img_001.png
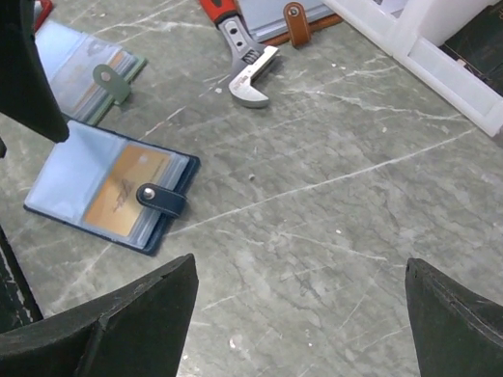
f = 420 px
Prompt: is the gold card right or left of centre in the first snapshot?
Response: Left

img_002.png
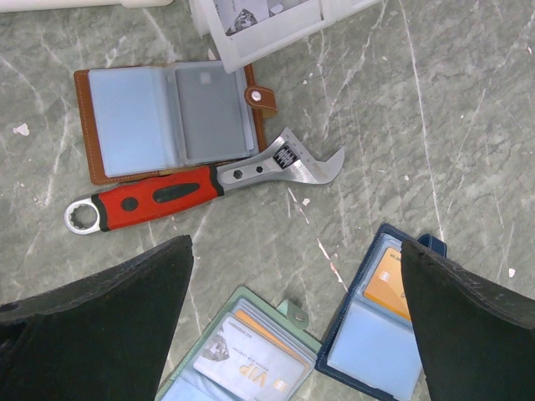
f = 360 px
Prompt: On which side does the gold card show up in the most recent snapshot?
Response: Right

